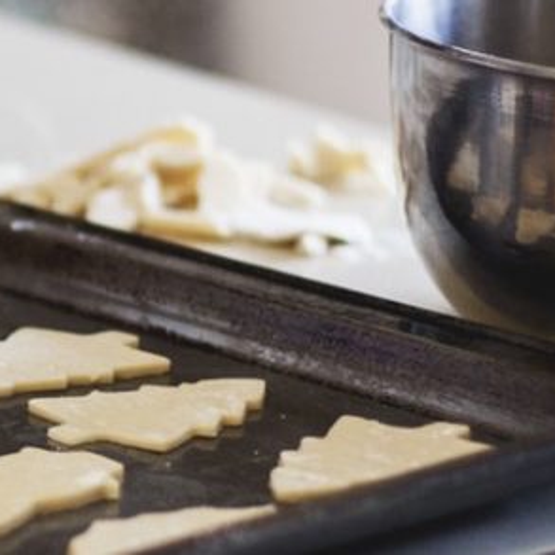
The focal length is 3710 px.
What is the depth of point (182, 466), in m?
1.177
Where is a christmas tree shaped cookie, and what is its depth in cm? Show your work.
Position in the image: (150, 413)
Edge pixels: (29, 411), (266, 396)
Apparent span = sqrt((266 - 29)**2 + (411 - 396)**2) = 237 px
Physical span ~ 7.8 cm
Distance = focal length * physical span / apparent span = 3710 * 7.8 / 237 = 122.1 cm
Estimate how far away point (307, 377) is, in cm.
127.1
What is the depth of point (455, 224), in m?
1.271
